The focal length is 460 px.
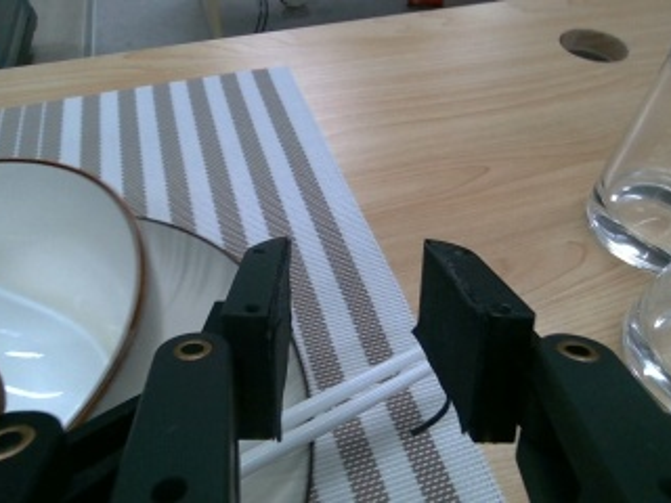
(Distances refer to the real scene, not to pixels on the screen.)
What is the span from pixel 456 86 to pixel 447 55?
41 millimetres

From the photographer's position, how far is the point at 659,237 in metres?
0.207

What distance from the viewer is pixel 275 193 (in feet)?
0.786

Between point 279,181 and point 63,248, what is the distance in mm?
127

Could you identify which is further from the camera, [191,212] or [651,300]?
[191,212]

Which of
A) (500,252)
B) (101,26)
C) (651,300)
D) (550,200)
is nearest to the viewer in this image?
(651,300)

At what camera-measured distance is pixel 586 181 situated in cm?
25.6

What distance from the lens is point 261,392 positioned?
2.99 inches

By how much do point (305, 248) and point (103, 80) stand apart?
20.1 cm

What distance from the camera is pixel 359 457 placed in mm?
161

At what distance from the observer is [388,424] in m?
0.169

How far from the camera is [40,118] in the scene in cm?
27.3

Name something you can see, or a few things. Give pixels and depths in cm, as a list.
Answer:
- plate (187, 273): 17.8 cm

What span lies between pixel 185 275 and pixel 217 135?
120mm

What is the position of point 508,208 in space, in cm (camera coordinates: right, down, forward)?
(8.9, -2.2, 24.0)

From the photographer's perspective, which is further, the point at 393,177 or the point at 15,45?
the point at 15,45

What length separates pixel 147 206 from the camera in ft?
0.759

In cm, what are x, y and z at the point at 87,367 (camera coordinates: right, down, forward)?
(-7.9, 3.7, 14.1)
